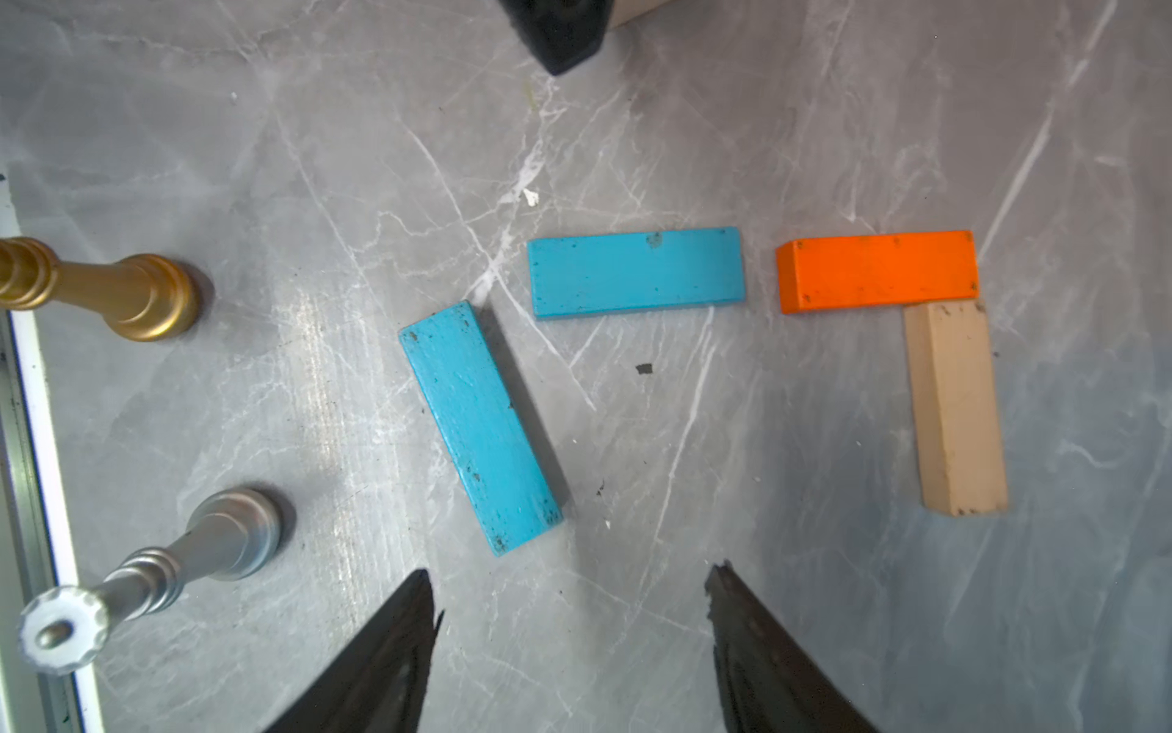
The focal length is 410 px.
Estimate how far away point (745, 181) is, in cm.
19.1
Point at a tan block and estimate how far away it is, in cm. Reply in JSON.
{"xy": [954, 405], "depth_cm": 18.1}
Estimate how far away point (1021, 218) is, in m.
0.21
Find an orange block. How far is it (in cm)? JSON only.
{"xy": [878, 270], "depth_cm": 18.0}
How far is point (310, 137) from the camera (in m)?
0.17
